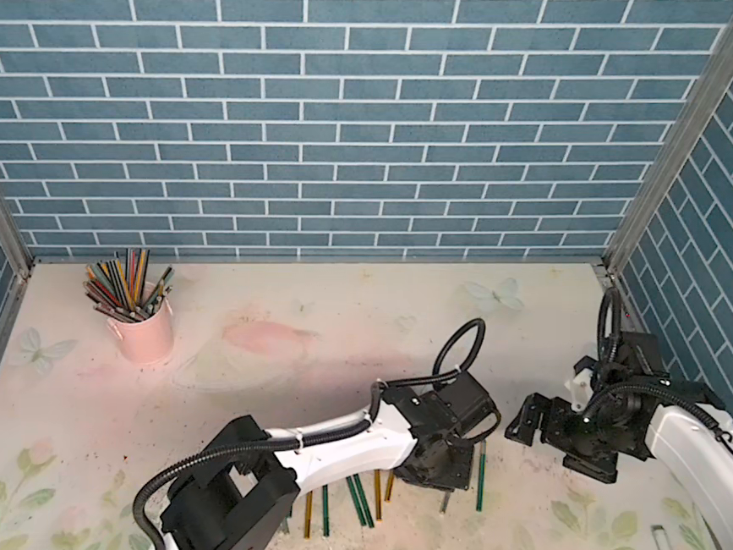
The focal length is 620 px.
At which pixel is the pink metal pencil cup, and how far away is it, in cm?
(149, 340), 102.4 cm
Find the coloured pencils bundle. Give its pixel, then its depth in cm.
(117, 284), 100.0 cm
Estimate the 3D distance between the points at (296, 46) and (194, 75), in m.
0.166
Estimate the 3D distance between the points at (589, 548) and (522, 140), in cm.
65.6
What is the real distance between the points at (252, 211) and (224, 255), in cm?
13.0
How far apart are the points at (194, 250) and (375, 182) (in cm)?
39.1
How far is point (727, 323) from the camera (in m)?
0.954
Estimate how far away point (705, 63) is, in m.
0.961
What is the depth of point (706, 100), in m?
0.986
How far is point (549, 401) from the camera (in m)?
0.801
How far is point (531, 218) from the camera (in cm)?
120.0
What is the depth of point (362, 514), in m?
0.906
